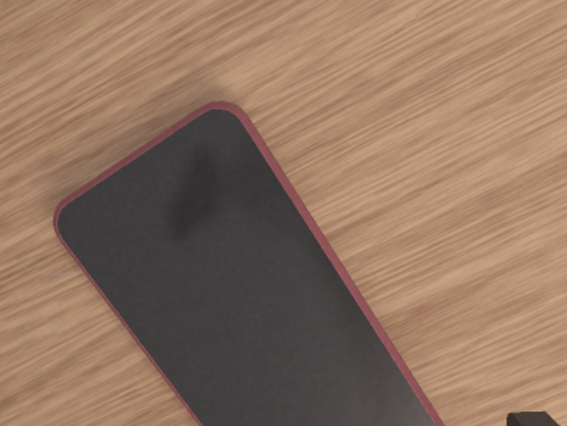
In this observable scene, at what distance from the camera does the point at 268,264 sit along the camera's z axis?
0.610ft

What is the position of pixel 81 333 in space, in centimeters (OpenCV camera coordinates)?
(-6.8, 4.0, 20.1)

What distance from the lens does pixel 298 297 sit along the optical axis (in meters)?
0.19

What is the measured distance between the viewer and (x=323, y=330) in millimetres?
190

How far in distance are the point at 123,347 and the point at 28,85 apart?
88 mm

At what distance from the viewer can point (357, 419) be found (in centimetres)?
19.6

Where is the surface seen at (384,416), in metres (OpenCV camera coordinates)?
(0.033, 0.067, 0.196)

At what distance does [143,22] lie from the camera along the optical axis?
0.591ft

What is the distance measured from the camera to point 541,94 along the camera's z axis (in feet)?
0.59

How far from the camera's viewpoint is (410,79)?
0.18m

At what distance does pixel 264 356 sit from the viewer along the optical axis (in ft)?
0.63
